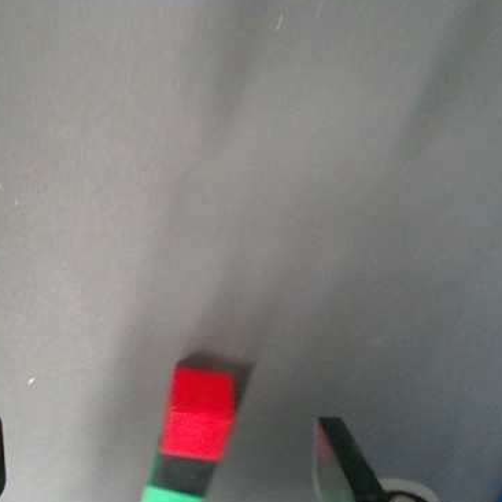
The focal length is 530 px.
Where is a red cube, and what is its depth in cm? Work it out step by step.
Position in the image: (199, 416)
Edges: (193, 456), (206, 371)
Size in the image = √((206 - 193)² + (456 - 371)²) = 86 px
True size ≈ 4.8 cm
Depth = focal length × true size / size in the image = 530 × 4.8 / 86 = 29.6 cm
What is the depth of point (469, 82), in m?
0.24
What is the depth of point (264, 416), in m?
0.33
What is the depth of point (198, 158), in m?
0.27
